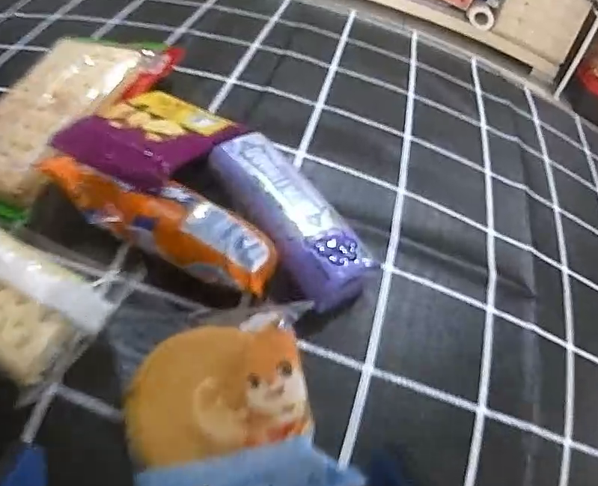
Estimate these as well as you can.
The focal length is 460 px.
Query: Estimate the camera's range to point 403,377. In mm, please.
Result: 164mm, roughly.
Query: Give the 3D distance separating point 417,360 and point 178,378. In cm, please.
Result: 9.3cm
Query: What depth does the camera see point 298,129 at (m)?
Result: Around 0.233m.
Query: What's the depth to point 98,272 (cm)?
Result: Looks like 16.2cm.
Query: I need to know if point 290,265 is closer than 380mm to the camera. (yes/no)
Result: yes
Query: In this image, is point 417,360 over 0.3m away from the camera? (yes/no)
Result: no
